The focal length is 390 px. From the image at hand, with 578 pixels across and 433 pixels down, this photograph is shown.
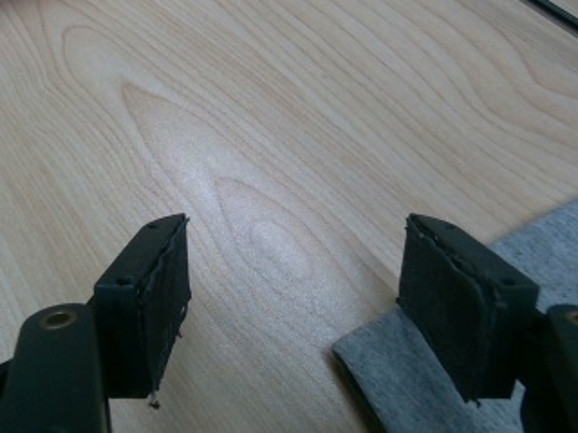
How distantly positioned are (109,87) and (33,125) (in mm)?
31

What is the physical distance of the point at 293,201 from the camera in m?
0.131

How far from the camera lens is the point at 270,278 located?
0.120 meters

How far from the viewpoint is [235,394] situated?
0.347 ft

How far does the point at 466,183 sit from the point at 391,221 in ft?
0.101

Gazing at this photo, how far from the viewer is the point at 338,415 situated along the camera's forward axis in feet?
0.346

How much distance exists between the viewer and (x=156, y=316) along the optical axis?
0.071 m

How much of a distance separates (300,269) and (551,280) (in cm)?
7.3

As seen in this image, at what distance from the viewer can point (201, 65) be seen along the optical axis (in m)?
0.153

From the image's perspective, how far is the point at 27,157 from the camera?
0.132 metres

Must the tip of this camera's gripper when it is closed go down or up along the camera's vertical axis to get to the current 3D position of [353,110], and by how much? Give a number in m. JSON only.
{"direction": "up", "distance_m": 0.046}

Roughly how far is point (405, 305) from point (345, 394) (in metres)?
0.029

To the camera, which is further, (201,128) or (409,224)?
(201,128)

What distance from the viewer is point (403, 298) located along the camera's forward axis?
11.3 cm

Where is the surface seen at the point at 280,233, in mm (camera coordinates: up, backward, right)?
(-5, -126, -3)

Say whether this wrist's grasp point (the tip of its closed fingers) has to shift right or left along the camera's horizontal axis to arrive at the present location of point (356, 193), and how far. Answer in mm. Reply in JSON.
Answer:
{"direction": "right", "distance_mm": 21}

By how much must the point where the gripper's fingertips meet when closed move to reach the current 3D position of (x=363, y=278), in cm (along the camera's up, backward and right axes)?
(-1.2, -0.9, 2.1)

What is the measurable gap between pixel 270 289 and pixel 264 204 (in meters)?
0.028

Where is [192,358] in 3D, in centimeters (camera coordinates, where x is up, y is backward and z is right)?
(-4.0, -10.9, -2.7)

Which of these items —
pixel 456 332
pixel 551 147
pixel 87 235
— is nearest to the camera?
pixel 456 332

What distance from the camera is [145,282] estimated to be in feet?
0.220

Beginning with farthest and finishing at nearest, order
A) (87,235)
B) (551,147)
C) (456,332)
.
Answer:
(551,147), (87,235), (456,332)

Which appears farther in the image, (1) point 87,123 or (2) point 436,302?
(1) point 87,123

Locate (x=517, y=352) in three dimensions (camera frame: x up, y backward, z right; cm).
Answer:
(-2.4, -7.1, 4.0)

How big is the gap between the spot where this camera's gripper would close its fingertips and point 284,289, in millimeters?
17

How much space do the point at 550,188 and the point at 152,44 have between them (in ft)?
0.516
